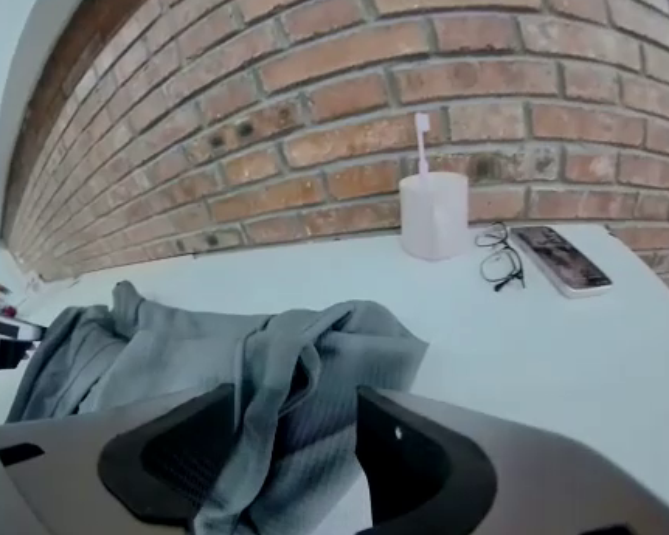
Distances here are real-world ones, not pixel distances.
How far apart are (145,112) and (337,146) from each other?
39.1 centimetres

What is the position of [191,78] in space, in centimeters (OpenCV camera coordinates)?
(-22.3, -32.5, 28.5)

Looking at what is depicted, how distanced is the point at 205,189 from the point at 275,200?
151 mm

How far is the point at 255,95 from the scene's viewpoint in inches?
11.71

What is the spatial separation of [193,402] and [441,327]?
208 mm

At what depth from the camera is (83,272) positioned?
712 mm

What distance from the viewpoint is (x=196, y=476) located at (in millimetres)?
53

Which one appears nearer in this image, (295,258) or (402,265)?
(402,265)

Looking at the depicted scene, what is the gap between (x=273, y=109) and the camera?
1.008 ft

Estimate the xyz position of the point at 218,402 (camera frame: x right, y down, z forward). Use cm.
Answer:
(-4.3, 5.2, 7.4)

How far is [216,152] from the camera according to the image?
1.168ft

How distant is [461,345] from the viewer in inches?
7.47

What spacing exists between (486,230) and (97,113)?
2.717 feet

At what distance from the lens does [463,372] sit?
0.168 metres

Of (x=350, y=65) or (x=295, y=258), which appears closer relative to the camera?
(x=350, y=65)

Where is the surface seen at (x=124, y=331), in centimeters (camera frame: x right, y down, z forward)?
(-31.0, 9.6, 25.7)

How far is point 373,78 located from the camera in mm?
268

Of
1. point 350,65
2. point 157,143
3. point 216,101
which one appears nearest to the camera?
point 350,65

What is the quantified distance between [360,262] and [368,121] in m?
0.198

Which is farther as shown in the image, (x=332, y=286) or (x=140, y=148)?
(x=140, y=148)

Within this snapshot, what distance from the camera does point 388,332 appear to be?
0.618 ft

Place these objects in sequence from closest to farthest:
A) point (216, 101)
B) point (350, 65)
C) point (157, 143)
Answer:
point (350, 65) < point (216, 101) < point (157, 143)

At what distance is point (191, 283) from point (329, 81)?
0.409m
